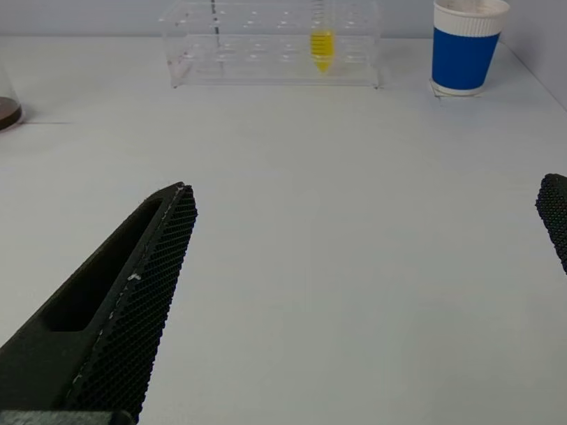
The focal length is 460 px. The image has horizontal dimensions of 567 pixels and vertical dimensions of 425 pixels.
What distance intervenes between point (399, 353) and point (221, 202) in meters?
0.179

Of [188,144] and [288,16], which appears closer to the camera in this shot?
[188,144]

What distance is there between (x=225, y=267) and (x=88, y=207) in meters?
0.131

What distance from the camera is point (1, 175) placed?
1.319 ft

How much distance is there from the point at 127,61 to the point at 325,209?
39.7 centimetres

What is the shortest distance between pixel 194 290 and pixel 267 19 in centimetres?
49.0

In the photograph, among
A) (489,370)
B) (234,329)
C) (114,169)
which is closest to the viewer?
(489,370)

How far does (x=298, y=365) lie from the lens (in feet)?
0.787

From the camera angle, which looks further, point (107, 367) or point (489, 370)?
point (489, 370)

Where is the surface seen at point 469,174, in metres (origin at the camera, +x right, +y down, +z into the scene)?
(0.157, -0.032, 0.369)

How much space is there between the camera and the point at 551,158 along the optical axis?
0.380 meters

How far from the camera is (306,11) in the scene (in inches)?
25.15

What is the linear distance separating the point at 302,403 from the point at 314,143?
0.830 feet

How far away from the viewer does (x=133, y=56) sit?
24.28 inches

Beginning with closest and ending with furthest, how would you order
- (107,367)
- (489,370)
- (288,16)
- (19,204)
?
(107,367)
(489,370)
(19,204)
(288,16)

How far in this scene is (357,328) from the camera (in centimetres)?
25.5

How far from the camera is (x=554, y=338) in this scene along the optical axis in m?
0.239

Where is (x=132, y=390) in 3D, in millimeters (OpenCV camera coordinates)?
(-28, 33, 88)

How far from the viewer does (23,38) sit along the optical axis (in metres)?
0.693

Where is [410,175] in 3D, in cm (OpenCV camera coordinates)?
(10.6, -3.1, 37.1)

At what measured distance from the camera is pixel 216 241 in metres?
0.321

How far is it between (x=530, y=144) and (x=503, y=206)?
0.108 metres

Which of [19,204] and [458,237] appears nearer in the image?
[458,237]
